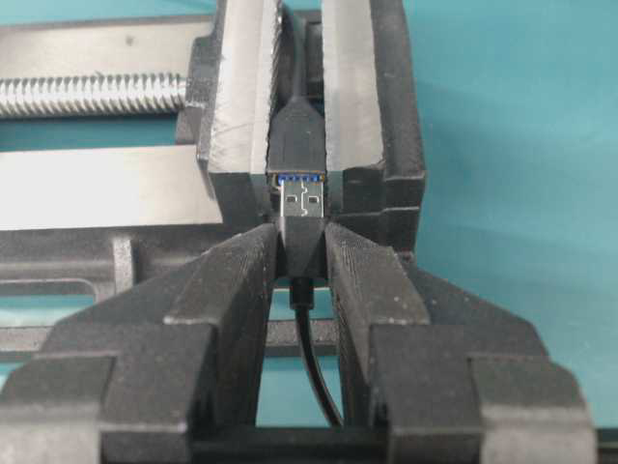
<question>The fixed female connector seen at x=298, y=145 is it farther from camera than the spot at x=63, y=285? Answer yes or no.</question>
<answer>No</answer>
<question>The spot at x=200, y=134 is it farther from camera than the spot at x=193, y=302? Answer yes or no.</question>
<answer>Yes</answer>
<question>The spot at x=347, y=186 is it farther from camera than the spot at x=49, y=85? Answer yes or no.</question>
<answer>No</answer>
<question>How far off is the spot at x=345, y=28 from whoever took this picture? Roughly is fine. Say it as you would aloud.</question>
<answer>Twenty-one centimetres</answer>
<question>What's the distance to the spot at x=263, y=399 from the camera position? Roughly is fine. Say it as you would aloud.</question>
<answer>Nineteen centimetres</answer>
